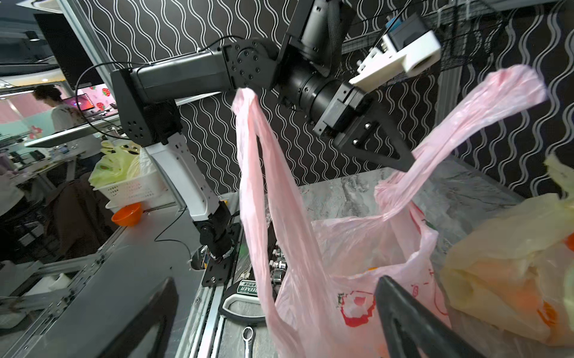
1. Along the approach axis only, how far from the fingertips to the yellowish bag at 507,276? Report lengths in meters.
0.138m
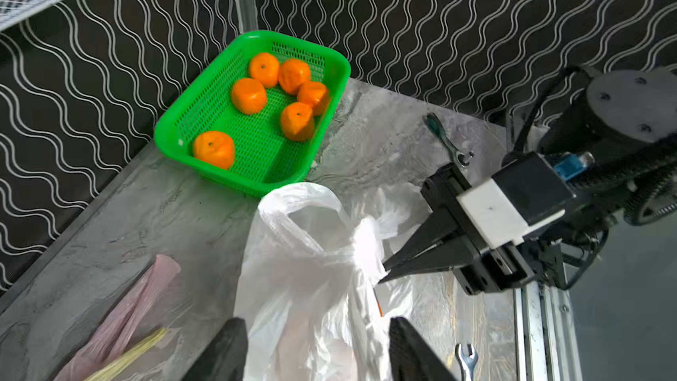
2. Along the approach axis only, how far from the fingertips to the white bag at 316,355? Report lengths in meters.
0.064m
